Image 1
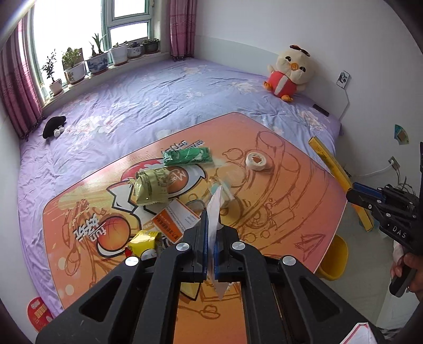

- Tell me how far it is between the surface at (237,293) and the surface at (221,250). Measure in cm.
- 14.0 centimetres.
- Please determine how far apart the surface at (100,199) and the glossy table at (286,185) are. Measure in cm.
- 33.4 centimetres.
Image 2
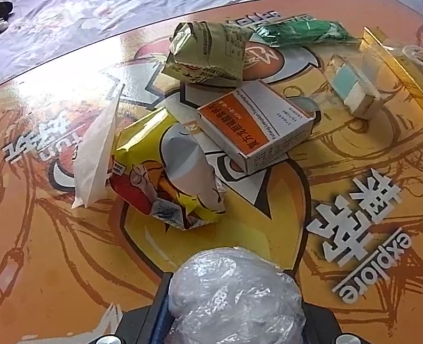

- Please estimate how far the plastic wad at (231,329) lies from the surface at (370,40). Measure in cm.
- 29.1 centimetres.
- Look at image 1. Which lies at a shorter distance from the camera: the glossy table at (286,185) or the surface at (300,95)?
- The glossy table at (286,185).
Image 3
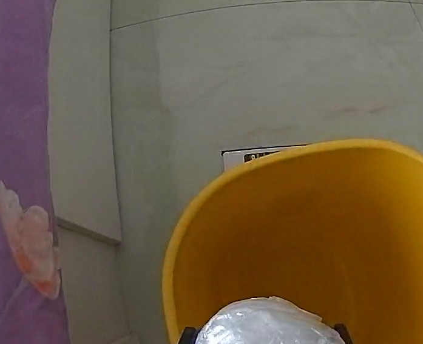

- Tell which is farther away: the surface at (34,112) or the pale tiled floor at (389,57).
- The pale tiled floor at (389,57).
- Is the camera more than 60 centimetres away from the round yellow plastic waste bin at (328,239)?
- No.
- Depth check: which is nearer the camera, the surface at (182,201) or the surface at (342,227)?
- The surface at (342,227).
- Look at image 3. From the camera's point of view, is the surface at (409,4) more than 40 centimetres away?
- Yes.
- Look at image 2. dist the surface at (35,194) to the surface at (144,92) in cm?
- 10.6 centimetres.
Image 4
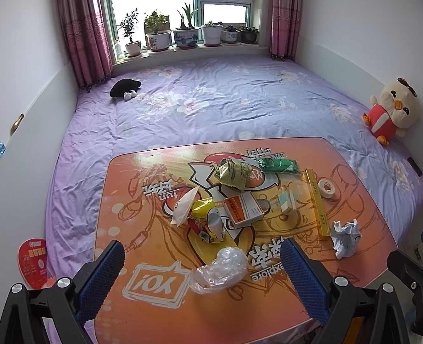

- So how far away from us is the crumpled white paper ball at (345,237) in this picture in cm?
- 24.2 centimetres.
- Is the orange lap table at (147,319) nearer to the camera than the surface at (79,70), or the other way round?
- The orange lap table at (147,319).
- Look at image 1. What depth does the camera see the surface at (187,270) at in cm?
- 6.8 centimetres.
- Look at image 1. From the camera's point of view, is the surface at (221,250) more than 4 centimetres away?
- Yes.
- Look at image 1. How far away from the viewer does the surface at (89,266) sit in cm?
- 15.5 centimetres.
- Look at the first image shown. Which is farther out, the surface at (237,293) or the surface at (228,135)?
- The surface at (228,135).
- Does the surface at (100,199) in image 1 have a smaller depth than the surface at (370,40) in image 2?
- Yes.
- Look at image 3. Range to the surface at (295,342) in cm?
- 8.2 centimetres.
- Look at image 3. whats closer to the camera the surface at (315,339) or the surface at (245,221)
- The surface at (315,339).
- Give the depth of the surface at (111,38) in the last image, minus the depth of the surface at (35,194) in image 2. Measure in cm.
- 98.7 centimetres.
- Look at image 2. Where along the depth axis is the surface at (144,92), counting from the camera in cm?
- 23.3 centimetres.
